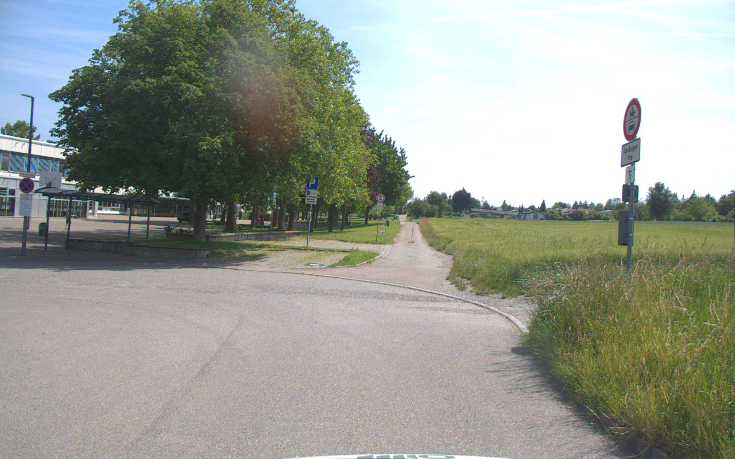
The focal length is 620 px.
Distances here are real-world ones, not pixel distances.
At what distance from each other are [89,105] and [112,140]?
3.69 m

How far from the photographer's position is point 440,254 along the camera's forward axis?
33.6 metres

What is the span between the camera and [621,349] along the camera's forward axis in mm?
5229

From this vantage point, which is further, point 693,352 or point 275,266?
point 275,266

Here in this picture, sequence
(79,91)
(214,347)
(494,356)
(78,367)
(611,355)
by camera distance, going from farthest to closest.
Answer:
1. (79,91)
2. (214,347)
3. (494,356)
4. (78,367)
5. (611,355)

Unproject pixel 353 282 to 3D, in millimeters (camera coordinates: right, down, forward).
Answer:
(-591, 1574, 18016)

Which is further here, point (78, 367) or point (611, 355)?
point (78, 367)

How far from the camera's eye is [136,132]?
77.6 feet

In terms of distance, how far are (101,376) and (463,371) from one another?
376cm

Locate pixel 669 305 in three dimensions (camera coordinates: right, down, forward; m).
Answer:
(2.65, 0.68, 5.54)

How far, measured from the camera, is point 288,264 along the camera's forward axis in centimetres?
2436

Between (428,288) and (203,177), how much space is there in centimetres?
1298

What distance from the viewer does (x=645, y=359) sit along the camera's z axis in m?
5.05

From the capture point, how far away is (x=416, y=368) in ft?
22.4

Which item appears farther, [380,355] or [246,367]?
[380,355]

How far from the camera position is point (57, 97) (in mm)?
25683

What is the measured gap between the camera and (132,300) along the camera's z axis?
507 inches

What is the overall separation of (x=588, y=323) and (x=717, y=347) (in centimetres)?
187

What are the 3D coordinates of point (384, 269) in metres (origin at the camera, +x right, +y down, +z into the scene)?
(0.39, 1.57, 23.15)

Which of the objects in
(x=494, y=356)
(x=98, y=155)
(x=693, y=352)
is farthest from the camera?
(x=98, y=155)

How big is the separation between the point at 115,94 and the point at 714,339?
27596 mm

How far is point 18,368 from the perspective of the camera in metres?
6.66

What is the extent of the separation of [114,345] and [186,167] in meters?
15.9
